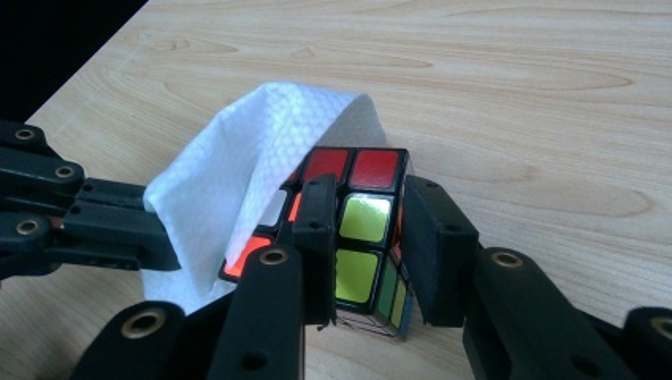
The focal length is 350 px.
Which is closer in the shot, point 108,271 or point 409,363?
point 409,363

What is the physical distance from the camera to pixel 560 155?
0.155 metres

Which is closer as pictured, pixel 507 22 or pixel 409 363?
pixel 409 363

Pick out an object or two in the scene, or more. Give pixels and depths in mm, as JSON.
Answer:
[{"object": "colourful puzzle cube", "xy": [365, 230], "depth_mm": 90}]

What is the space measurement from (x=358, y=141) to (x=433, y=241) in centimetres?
8.0

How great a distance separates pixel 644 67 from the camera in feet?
0.534

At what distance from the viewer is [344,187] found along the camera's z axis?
97 millimetres

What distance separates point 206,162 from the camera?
11.4 cm

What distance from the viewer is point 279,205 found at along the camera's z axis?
103mm

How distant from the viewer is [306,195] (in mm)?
84

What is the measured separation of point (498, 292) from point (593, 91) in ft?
0.515

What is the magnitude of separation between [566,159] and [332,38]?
182mm

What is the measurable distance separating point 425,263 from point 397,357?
0.250 feet

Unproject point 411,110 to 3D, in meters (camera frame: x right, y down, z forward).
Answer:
(0.044, -0.046, 0.199)

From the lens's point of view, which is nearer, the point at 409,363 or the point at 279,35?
the point at 409,363

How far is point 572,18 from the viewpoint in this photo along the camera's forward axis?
0.631ft

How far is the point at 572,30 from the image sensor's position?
7.39 inches

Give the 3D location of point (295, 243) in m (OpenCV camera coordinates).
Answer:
(-0.008, 0.011, 0.072)
